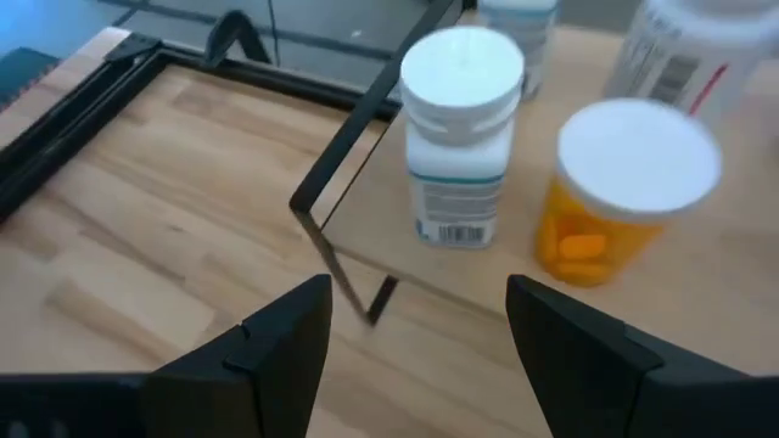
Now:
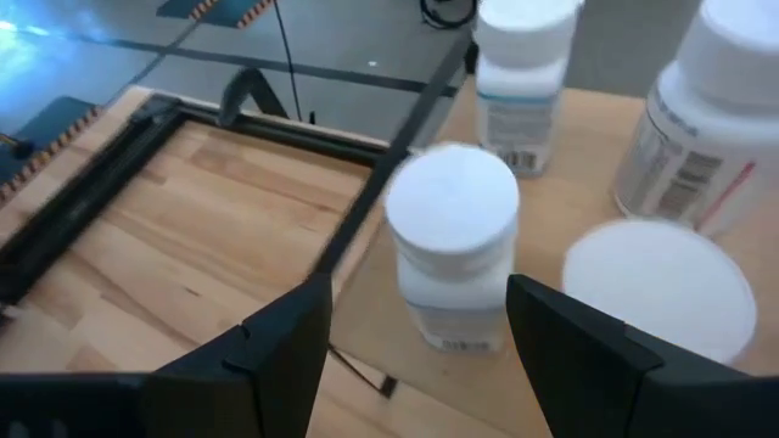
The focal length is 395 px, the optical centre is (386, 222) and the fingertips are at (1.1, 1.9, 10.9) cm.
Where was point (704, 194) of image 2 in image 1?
[682, 98]
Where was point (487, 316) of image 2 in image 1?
[485, 189]
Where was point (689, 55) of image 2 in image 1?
out of view
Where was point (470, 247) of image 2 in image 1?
[476, 104]
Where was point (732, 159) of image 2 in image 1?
[707, 61]
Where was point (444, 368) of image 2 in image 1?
[439, 262]
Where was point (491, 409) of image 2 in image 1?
[482, 295]
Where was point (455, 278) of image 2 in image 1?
[460, 141]
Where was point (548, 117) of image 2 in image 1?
[541, 33]
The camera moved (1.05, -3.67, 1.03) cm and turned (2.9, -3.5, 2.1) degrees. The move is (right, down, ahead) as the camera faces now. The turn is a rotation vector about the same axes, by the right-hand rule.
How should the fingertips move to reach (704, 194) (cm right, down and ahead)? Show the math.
In image 1: (682, 98)
Lens distortion: small
Without the rotation = (682, 98) rotated by (-2.9, 3.5, -2.1) degrees = (712, 103)
Parallax in y = 103 − 194 = -91 px
Pixels from centre = 103 − 222 = -119 px
Depth = (focal length × move down − pixels from centre × move ahead) / parallax = (395 × (-3.67) − (-119) × 1.03) / (-91) = (-1449.65 − (-122.57)) / (-91) = -1327.08 / (-91) = 14.6 cm
Right of the camera ≈ 11.9 cm
Down from the camera ≈ -1.1 cm
From the fingertips = (right, down, depth) − fingertips = (11.9, -1.1, 14.6) − (1.1, 1.9, 10.9) = (10.8, -3.0, 3.7) cm
Between the fingers? no
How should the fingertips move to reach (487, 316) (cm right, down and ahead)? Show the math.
In image 1: (485, 189)
Lens distortion: small
Without the rotation = (485, 189) rotated by (-2.9, 3.5, -2.1) degrees = (510, 205)
Parallax in y = 205 − 316 = -111 px
Pixels from centre = 205 − 222 = -17 px
Depth = (focal length × move down − pixels from centre × move ahead) / parallax = (395 × (-3.67) − (-17) × 1.03) / (-111) = (-1449.65 − (-17.51)) / (-111) = -1432.14 / (-111) = 12.9 cm
Right of the camera = (x − centre x) × depth / focal length = (487 − 386) × 12.9 / 395 = 3.3 cm
Down from the camera = (y − centre y) × depth / focal length = (316 − 222) × 12.9 / 395 = 3.1 cm
From the fingertips = (right, down, depth) − fingertips = (3.3, 3.1, 12.9) − (1.1, 1.9, 10.9) = (2.2, 1.2, 2.0) cm
Between the fingers? no
